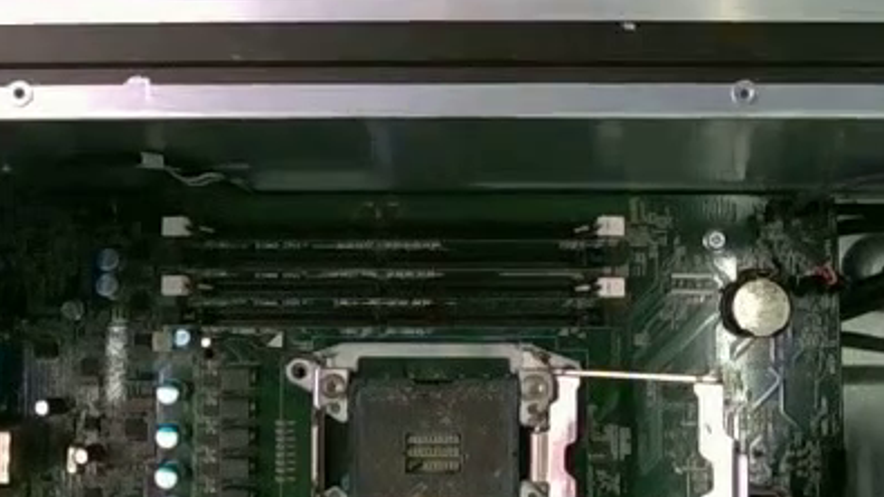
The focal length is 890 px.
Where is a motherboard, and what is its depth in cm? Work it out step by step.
Position in the image: (242, 363)
Opposite edges: (11, 444), (841, 455)
Size in the image = √((841 − 11)² + (455 − 444)²) = 830 px
Physical size ≈ 28.3 cm
Distance = focal length × physical size / size in the image = 890 × 28.3 / 830 = 30.3 cm
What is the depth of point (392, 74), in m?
0.169
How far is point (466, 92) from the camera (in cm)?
16.8
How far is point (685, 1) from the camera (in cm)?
33.9
